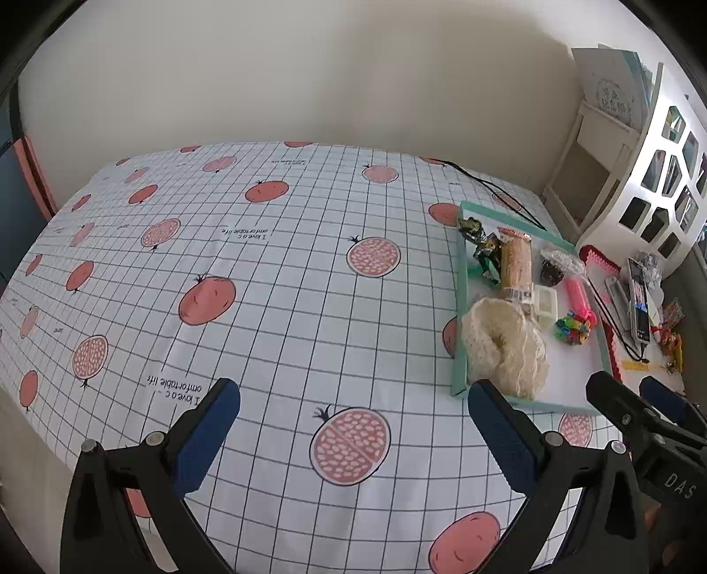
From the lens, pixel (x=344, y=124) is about 21.3 inches away.
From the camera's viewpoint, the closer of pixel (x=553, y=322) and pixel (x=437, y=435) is pixel (x=437, y=435).
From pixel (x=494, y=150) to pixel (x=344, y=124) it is 14.6 inches.
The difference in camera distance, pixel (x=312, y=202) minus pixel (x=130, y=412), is 7.6 inches.
